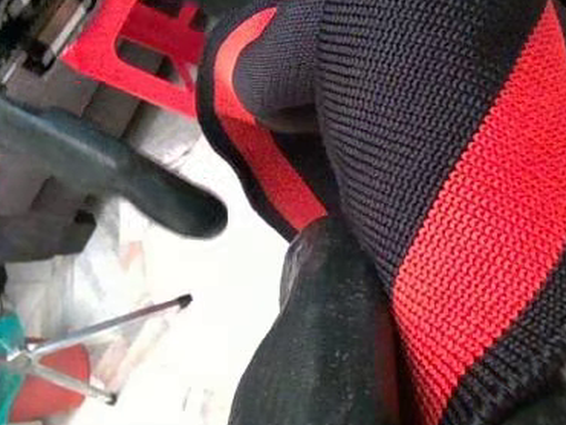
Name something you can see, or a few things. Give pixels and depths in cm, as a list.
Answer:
- collar [473,142]: 5.8 cm

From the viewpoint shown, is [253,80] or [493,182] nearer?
[493,182]

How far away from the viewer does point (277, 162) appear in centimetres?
13.9

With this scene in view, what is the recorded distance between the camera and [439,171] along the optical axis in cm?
5.9

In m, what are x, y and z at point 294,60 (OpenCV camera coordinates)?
(0.002, -0.021, 0.083)

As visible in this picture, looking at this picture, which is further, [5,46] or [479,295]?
[5,46]

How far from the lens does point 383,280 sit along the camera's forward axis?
0.211ft

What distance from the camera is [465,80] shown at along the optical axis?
5.9cm

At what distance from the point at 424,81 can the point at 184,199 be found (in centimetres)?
13.6

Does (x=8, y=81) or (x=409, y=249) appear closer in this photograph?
(x=409, y=249)

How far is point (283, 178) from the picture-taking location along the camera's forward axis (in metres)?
0.14

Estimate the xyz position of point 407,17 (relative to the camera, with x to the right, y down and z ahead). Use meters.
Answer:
(0.013, -0.020, 0.062)

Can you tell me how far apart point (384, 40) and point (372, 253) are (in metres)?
0.02

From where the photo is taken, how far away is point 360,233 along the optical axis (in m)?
0.07

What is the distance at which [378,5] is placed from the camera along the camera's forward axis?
0.208ft

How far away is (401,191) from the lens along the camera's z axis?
0.06 meters

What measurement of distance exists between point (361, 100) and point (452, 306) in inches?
0.93
